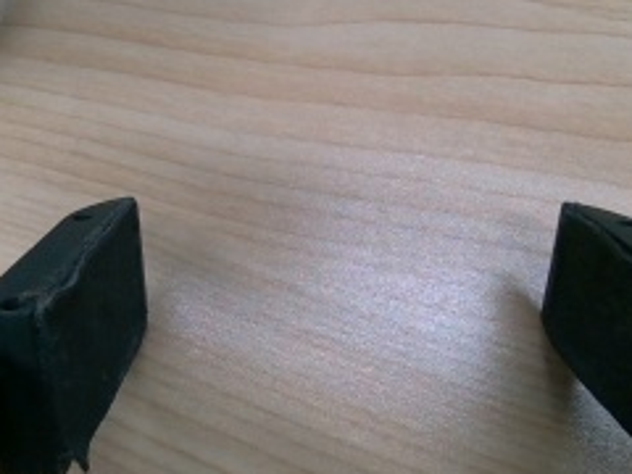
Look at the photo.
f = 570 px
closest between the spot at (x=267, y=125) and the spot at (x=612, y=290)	the spot at (x=612, y=290)
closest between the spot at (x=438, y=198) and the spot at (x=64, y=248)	the spot at (x=64, y=248)
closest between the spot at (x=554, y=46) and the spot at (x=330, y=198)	the spot at (x=330, y=198)
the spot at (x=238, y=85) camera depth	12.7 cm
